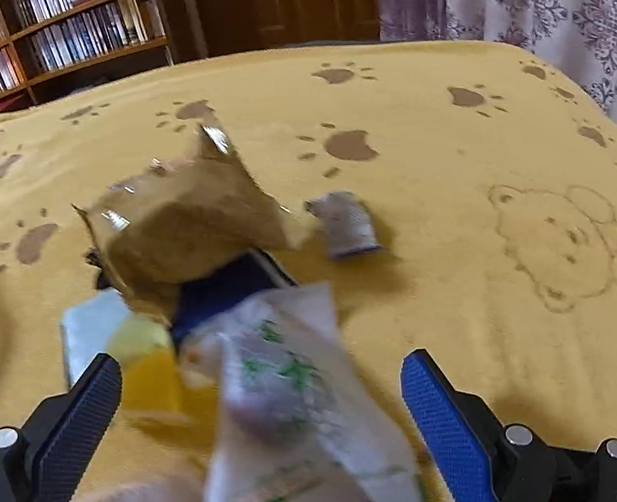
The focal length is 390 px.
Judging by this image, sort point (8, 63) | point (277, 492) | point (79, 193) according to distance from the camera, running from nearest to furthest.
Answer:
point (277, 492) → point (79, 193) → point (8, 63)

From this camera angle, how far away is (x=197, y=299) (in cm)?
17.3

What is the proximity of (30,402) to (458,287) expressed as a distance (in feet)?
0.742

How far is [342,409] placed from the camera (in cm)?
12.4

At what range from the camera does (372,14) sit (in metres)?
1.409

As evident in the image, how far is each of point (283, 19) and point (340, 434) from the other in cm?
169.4

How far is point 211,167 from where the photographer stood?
0.157 m

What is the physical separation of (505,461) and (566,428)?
95 mm

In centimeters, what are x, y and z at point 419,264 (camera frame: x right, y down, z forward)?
(5.7, 0.7, 19.6)

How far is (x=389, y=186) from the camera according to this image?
0.793 ft

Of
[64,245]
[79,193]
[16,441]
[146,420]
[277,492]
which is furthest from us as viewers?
[79,193]

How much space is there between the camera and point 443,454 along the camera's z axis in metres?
0.083

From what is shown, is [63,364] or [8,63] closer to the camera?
[63,364]

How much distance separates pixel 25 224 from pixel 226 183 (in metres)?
0.215

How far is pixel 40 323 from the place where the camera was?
0.187m

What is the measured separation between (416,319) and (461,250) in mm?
52

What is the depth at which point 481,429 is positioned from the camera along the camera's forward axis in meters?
0.075

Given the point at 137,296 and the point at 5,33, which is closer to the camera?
the point at 137,296

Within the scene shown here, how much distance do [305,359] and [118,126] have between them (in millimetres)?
328

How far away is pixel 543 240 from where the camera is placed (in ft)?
0.653

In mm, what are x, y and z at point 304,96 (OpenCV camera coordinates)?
(-1, -143, 343)

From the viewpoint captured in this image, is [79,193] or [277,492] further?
[79,193]

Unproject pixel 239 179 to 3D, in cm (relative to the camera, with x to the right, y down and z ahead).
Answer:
(-2.9, -3.0, 16.3)
